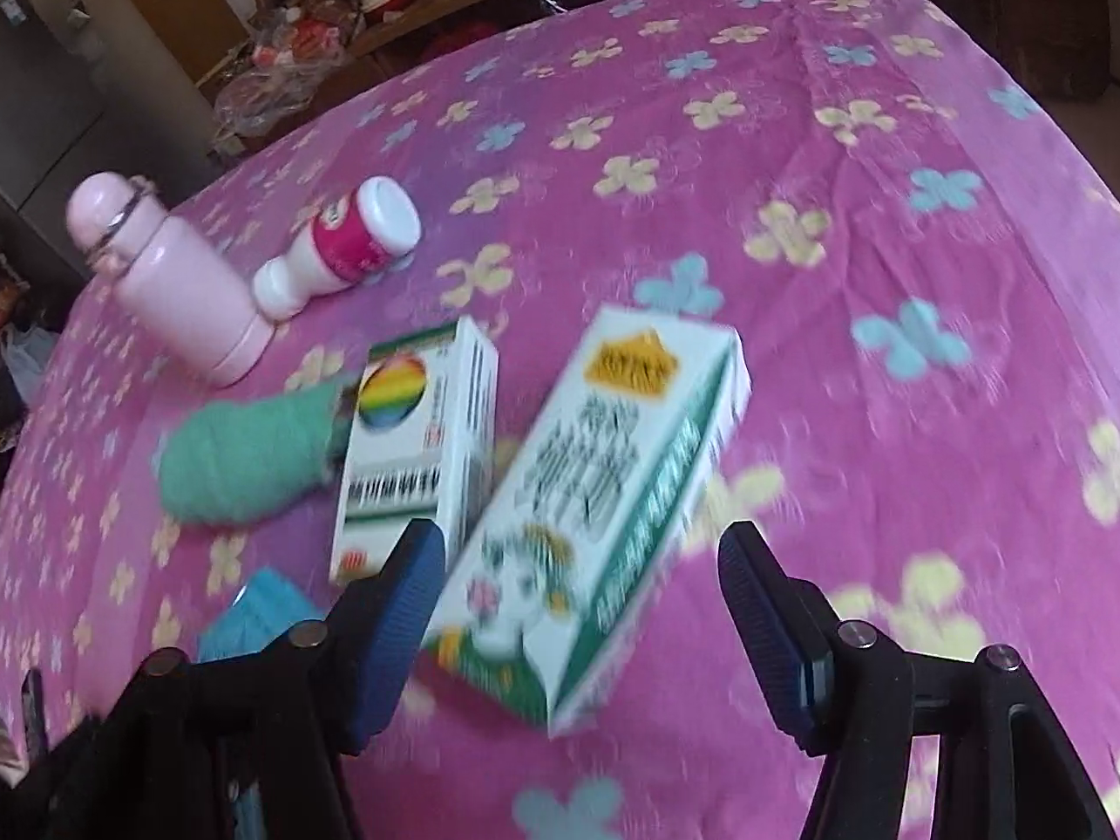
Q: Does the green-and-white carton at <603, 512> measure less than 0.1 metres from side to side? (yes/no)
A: Yes
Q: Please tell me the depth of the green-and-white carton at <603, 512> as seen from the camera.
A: Approx. 0.132 metres
